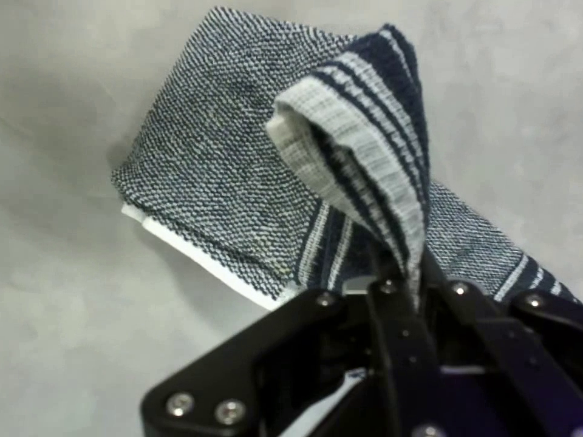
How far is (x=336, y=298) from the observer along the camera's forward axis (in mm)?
120

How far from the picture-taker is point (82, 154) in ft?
1.072

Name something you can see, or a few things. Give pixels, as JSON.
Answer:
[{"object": "towel", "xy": [357, 128]}]

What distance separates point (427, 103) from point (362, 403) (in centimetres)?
31.7

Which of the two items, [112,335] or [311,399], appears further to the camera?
[112,335]

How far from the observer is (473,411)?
82 mm

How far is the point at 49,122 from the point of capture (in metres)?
0.322

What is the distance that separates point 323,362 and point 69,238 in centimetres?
27.1

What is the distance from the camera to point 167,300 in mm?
347

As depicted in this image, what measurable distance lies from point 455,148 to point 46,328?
1.136 ft

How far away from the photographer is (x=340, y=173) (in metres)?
0.149

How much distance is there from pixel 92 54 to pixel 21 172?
3.75 inches

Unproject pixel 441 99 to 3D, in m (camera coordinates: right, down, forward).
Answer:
(0.124, -0.098, 0.360)

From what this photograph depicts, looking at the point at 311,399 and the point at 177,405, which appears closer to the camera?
the point at 177,405

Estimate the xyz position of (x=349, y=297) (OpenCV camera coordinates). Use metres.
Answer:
(0.017, 0.023, 0.131)

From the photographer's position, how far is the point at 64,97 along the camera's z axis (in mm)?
321

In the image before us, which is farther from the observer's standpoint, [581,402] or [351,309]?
[351,309]

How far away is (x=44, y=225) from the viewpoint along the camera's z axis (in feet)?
1.081
